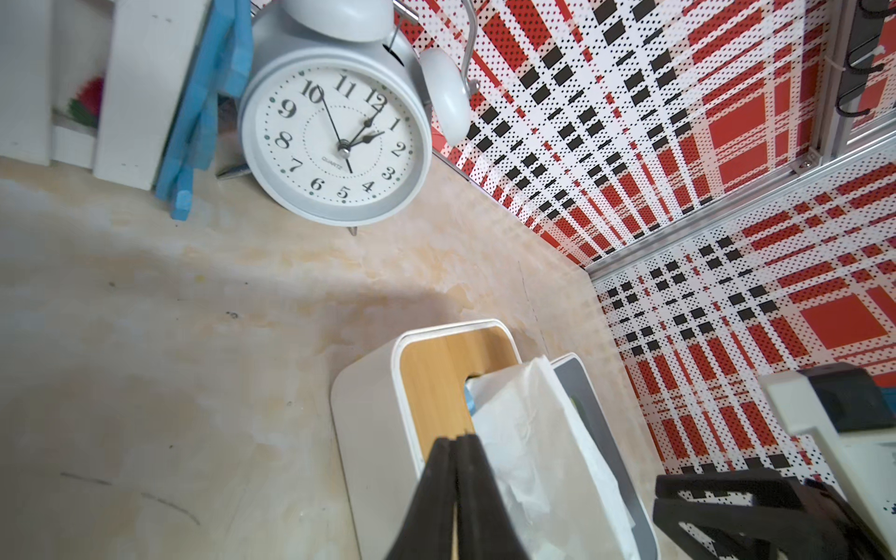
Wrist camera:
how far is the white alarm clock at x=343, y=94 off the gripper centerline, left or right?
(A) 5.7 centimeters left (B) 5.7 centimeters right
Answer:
A
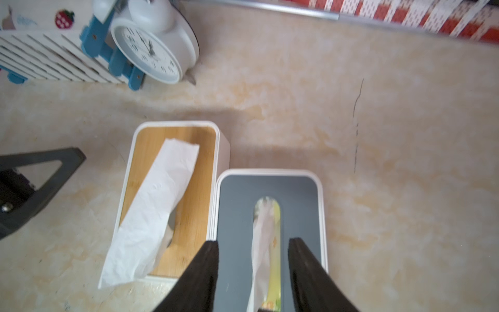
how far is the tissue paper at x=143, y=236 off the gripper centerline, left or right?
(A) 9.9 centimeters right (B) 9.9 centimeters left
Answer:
B
